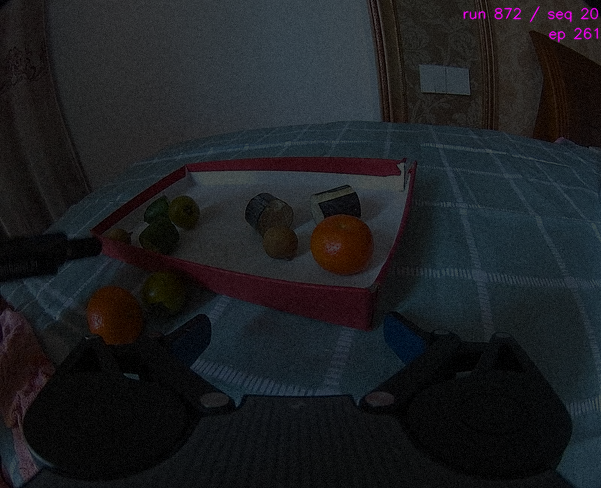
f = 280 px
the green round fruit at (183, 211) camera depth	10.8 inches
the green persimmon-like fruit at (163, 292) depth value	7.0 inches
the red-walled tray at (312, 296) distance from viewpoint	5.9 inches
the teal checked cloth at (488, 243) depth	7.8 inches
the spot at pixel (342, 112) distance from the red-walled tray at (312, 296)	32.9 inches
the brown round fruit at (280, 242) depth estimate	8.3 inches
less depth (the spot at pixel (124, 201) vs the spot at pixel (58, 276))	the spot at pixel (58, 276)
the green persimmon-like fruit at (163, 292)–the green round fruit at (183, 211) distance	4.8 inches
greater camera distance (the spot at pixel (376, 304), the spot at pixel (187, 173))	the spot at pixel (187, 173)
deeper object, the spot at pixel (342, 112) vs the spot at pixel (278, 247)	the spot at pixel (342, 112)
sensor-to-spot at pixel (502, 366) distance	2.7 inches
